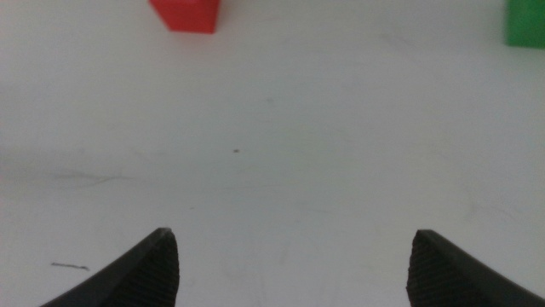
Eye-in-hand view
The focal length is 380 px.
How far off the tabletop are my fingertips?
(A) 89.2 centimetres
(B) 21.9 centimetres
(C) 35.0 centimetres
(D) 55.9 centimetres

B

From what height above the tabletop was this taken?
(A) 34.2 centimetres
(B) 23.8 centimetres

A

